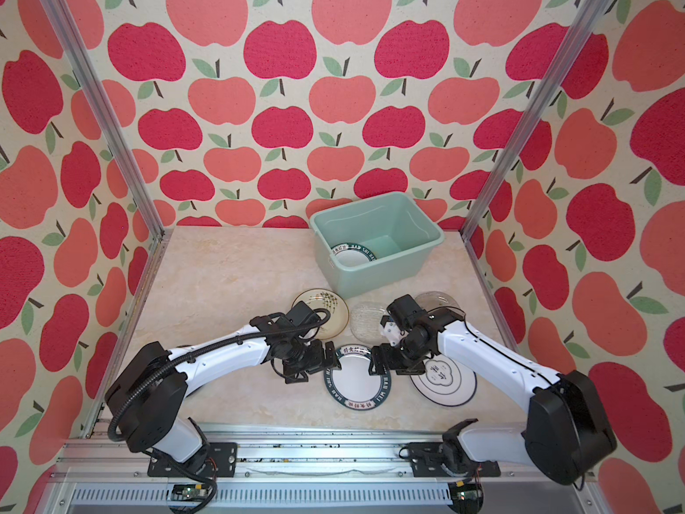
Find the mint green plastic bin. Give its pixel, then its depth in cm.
(375, 244), 115.4 cm
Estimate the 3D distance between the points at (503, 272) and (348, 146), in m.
0.631
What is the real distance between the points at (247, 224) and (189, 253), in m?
0.242
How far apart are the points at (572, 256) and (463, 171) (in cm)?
42.6
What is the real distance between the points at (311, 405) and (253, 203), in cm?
70.7
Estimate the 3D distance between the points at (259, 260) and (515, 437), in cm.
84.7
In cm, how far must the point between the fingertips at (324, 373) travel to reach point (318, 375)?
8.4
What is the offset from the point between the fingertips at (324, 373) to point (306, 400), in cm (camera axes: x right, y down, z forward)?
-4.3, 8.2, 3.6
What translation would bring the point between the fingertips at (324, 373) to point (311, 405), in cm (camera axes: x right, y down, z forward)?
-3.0, 9.2, 2.4
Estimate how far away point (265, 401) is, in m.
0.847
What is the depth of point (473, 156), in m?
1.040
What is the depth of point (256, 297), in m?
1.063
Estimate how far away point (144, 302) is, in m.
1.044
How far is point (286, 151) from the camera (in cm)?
103.0
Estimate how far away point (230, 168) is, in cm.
106.9
